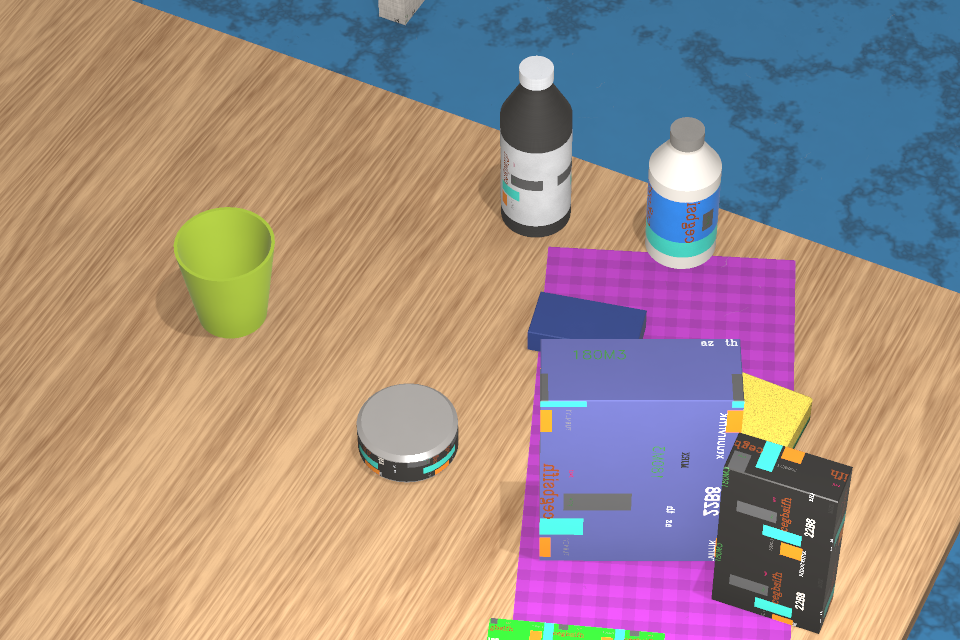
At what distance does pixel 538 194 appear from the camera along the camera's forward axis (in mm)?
2365

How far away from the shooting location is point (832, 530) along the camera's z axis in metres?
2.02

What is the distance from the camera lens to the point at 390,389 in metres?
2.25

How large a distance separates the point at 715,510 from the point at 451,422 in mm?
246

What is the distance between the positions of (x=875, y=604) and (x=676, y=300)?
1.172 feet

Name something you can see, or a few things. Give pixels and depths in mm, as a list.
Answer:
- box (635, 446): 2054 mm
- bottle (536, 153): 2326 mm

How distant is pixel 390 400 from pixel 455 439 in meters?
0.07

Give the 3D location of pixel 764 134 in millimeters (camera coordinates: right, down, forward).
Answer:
(403, -263, 3766)

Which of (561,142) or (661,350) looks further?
(561,142)

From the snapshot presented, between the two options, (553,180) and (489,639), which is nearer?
(489,639)

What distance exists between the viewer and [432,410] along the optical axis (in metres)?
2.23

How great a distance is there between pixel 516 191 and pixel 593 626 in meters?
0.44

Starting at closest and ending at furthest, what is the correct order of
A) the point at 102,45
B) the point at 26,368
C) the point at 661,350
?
1. the point at 661,350
2. the point at 26,368
3. the point at 102,45

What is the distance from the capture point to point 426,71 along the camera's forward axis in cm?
385.9

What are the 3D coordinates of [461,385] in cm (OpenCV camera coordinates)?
(-1.6, 5.6, 229.4)

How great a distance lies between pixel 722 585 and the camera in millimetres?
2122

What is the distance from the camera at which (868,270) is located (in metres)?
2.38

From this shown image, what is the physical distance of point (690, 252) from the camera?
7.752ft
